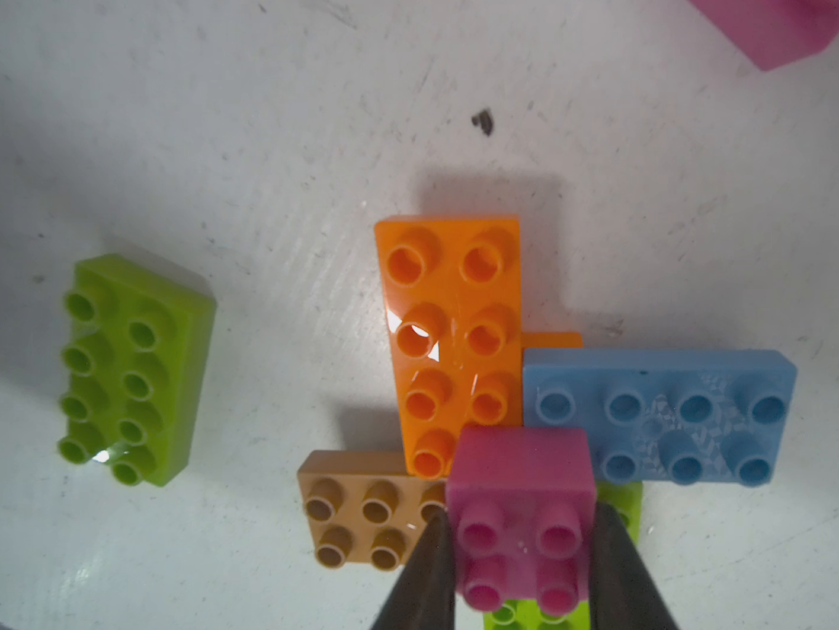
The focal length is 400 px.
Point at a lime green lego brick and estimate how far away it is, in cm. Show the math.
Pixel: (134, 356)
Endpoints: (110, 465), (146, 270)
Size in the image = sqrt((146 - 110)**2 + (465 - 270)**2) = 198 px
Physical size ~ 6.1 cm
Distance from the camera = focal length * physical size / size in the image = 400 * 6.1 / 198 = 12.3 cm
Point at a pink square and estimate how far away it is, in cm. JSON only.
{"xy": [522, 480], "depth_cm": 8.8}
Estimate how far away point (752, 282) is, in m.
0.11
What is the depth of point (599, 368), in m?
0.10
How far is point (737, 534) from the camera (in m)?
0.13
